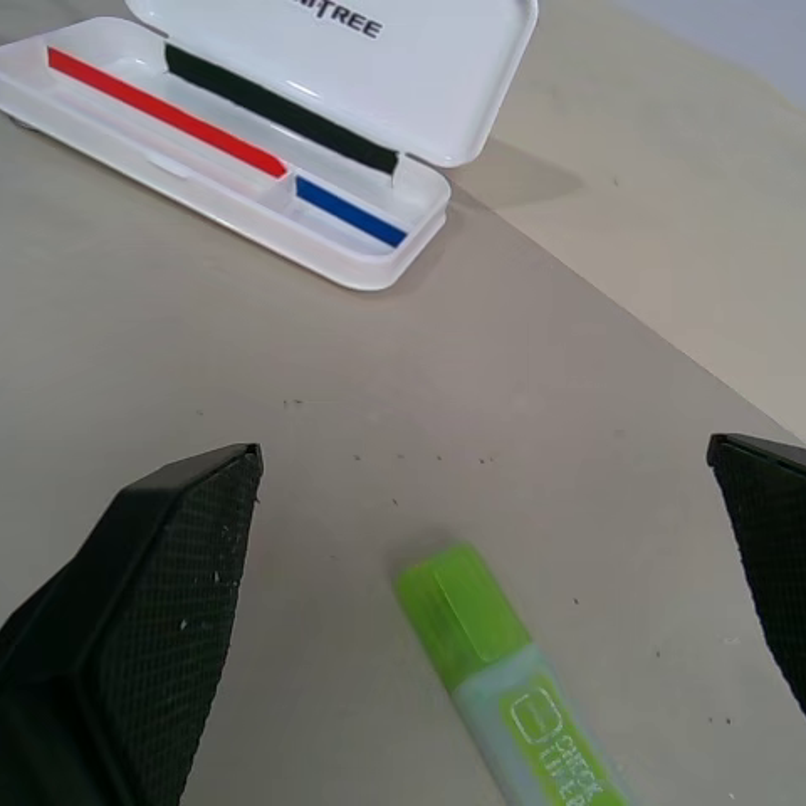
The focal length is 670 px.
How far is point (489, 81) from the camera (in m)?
0.28
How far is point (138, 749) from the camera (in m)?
0.06
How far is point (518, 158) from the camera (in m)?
0.35
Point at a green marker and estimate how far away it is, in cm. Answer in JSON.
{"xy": [543, 759], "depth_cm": 16.9}
